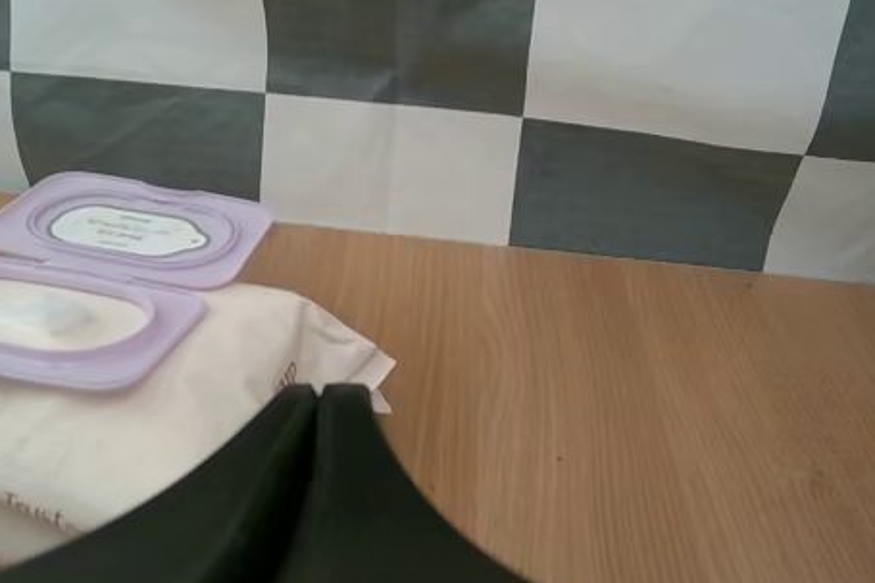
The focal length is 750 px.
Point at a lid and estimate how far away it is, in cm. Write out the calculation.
Location: (102, 224)
Edge pixels: (7, 207), (253, 250)
Span in the image = sqrt((253 - 7)^2 + (250 - 207)^2) = 250 px
Actual span ≈ 10.9 cm
Distance = focal length * actual span / span in the image = 750 * 10.9 / 250 = 32.7 cm
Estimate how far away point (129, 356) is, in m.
0.23
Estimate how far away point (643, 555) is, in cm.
27.0
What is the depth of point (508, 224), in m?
0.46
